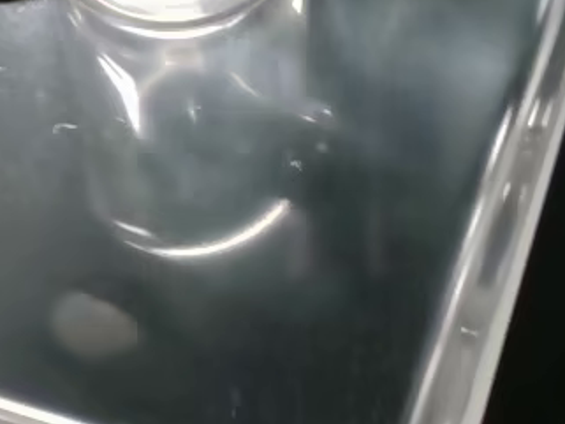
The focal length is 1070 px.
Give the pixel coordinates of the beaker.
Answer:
[194, 101]

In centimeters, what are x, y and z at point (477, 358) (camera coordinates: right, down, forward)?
(3.1, 2.3, 17.1)

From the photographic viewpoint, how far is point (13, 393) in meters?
0.168

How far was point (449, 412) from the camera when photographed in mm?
164

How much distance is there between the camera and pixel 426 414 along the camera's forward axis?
0.162m

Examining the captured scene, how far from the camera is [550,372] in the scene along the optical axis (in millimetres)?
239

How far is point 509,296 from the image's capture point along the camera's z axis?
0.179 m

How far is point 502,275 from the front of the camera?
6.97 inches

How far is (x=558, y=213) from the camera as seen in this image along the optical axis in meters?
0.257

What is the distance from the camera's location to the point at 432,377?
0.165 m
